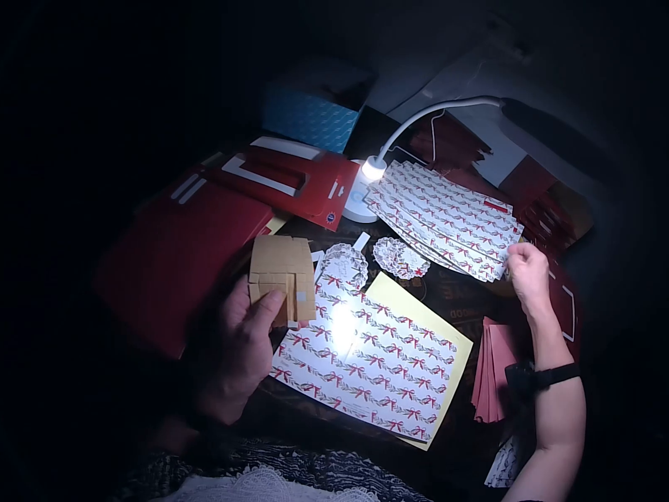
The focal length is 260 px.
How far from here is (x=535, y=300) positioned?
268 mm

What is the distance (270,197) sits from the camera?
388mm

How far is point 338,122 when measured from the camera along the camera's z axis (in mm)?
479

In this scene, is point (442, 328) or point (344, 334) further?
point (442, 328)

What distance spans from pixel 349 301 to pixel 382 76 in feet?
2.193

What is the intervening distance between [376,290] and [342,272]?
2.35 inches

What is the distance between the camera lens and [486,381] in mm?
337

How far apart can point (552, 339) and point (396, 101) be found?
752mm

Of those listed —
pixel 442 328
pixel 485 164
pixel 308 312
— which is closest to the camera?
pixel 308 312

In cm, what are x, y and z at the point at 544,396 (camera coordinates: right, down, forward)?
(26.4, 19.1, 20.5)

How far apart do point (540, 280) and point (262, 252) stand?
37.3 cm

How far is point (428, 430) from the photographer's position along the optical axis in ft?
0.954

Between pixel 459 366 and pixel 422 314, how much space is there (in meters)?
0.113

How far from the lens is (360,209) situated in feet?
1.452

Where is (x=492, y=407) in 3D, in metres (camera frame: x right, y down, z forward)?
(0.247, 0.255, 0.299)

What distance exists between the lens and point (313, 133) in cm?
51.4

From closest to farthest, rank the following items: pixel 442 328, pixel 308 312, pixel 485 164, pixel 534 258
pixel 308 312
pixel 534 258
pixel 442 328
pixel 485 164

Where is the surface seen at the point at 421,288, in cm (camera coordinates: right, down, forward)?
(15.1, 6.6, 42.6)

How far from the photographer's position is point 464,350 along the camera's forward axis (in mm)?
376

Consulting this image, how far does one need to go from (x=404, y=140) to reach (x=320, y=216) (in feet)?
1.390

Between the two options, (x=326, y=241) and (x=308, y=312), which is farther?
(x=326, y=241)

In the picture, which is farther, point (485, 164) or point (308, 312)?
point (485, 164)

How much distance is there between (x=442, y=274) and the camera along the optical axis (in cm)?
45.4
